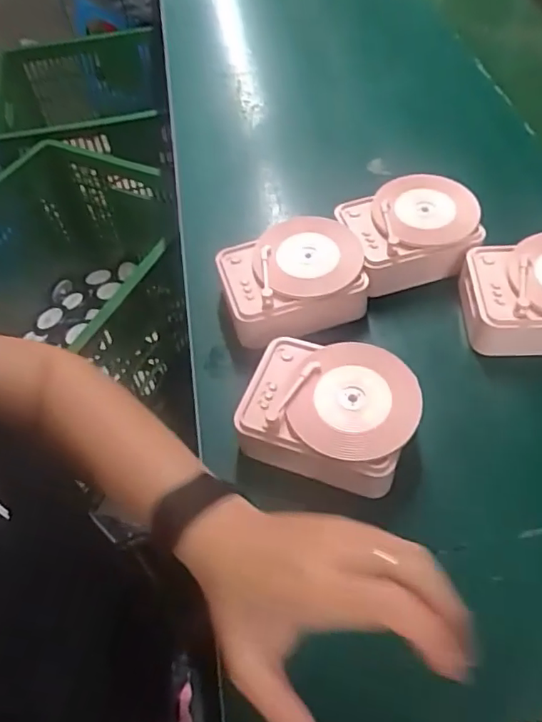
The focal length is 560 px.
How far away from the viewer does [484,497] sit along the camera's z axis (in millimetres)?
425

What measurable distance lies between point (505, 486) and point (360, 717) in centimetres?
19.3

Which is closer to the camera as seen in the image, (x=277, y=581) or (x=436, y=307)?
(x=277, y=581)

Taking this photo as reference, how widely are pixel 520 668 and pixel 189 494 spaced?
235 mm

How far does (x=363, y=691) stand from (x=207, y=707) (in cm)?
17.4

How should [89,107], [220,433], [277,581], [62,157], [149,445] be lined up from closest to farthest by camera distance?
[277,581]
[149,445]
[220,433]
[62,157]
[89,107]

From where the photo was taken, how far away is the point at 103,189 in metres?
1.357

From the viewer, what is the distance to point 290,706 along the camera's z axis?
0.871 ft

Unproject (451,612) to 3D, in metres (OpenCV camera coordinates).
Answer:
(0.082, 0.115, 0.255)

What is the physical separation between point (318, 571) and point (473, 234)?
375 mm

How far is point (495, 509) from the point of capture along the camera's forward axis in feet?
1.374

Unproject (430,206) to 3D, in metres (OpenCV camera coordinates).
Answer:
(0.156, -0.152, 0.538)

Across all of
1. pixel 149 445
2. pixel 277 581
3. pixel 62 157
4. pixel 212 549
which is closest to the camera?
pixel 277 581

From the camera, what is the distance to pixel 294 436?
41.0cm

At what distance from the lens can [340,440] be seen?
403 millimetres

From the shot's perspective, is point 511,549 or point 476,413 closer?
point 511,549

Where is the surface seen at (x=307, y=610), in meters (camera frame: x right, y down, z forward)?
(0.017, 0.115, 0.260)

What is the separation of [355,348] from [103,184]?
110.9cm

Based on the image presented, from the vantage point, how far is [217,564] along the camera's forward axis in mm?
300

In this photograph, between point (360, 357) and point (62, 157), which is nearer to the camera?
point (360, 357)

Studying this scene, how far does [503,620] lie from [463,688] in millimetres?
49

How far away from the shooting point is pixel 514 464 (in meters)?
0.440

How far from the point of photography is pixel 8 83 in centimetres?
150.1
